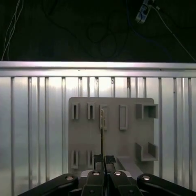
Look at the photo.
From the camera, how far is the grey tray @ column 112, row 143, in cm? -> The camera is 38.6 cm from the grey tray @ column 112, row 143.
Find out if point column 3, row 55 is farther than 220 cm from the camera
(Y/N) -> N
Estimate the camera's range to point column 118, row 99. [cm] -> It's roughly 39.0 cm from the lens.
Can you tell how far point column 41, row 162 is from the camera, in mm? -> That's 376 mm.
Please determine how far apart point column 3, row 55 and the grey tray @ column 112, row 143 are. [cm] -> Around 114.0 cm, point to point.
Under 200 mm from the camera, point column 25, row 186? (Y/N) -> N
